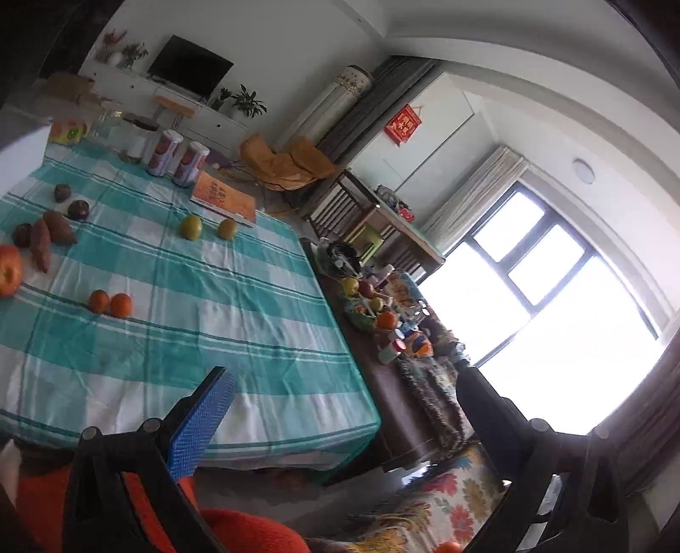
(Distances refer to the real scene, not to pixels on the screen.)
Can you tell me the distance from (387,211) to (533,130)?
209.4 cm

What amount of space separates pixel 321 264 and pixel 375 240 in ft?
4.753

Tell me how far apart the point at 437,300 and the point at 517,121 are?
2501 mm

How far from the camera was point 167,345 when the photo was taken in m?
0.302

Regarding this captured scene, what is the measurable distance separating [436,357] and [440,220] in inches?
98.81

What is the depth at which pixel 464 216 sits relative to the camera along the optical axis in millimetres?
2968

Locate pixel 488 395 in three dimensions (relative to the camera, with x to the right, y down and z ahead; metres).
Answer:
(0.052, 0.037, 0.080)

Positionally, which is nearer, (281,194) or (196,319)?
(196,319)

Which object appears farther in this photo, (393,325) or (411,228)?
(411,228)

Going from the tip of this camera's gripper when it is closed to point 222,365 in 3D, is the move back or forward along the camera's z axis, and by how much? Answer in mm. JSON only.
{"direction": "forward", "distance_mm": 223}

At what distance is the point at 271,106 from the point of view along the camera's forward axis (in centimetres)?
231.9

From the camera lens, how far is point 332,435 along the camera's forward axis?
402 millimetres

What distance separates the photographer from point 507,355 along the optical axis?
8.381ft

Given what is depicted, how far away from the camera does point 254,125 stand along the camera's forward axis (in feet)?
7.893

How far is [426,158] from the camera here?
2.679 m

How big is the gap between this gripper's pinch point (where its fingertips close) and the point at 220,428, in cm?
26.1

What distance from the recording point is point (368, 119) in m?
2.237

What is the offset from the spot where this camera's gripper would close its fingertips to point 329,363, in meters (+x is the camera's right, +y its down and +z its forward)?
(-0.032, 0.113, 0.407)

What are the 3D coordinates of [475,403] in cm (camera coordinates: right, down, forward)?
(4.9, 4.2, 8.3)

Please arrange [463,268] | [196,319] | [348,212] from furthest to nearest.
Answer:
[463,268], [348,212], [196,319]

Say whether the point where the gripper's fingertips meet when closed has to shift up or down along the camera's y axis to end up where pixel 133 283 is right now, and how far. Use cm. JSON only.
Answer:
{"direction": "up", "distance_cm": 5.2}

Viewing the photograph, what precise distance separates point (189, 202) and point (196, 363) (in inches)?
17.65

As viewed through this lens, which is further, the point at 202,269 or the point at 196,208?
the point at 196,208

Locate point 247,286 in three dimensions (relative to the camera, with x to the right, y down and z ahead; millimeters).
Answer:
(-201, -12, 523)

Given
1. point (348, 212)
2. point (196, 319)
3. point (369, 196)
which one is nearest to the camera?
point (196, 319)

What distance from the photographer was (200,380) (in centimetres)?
30.7

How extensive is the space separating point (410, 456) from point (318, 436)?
379 millimetres
